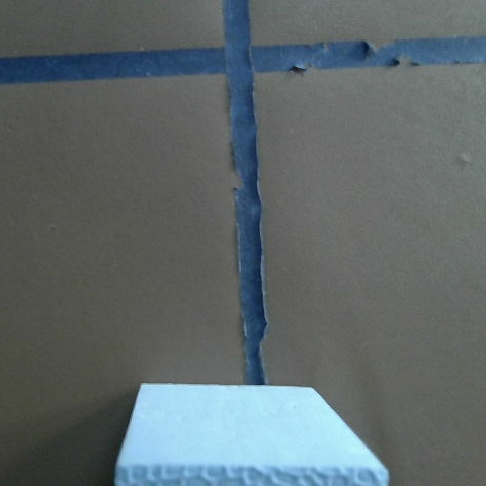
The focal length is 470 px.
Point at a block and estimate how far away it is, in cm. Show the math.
Location: (193, 434)
Opposite edges: (127, 434), (354, 434)
Size in pixels = 354 - 127 = 227 px
Actual size ≈ 6.0 cm
Distance = focal length × actual size / size in pixels = 470 × 6.0 / 227 = 12.4 cm
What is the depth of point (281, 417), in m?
0.133
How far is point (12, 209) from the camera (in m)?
0.168
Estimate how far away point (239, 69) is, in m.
0.173
